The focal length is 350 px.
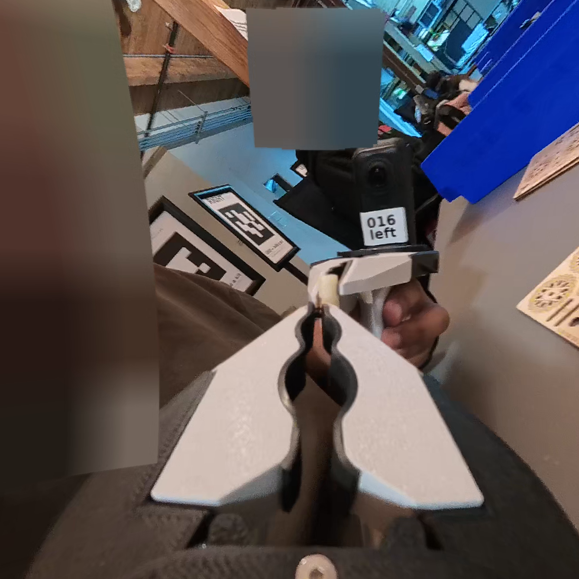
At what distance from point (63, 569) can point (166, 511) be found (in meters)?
0.016

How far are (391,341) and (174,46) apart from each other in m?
4.868

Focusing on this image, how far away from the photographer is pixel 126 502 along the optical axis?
61mm

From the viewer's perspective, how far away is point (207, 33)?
193.4cm

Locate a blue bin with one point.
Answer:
(578, 79)

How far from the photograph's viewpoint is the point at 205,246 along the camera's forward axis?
0.901 metres

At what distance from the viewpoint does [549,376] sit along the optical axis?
0.608ft

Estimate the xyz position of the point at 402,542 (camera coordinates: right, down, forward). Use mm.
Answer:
(19, 42, 50)

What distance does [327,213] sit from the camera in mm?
1324

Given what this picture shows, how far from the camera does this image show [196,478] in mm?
65

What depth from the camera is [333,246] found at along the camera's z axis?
15.618 ft

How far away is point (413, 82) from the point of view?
5323mm

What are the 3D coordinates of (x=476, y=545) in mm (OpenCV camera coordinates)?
(31, 42, 49)
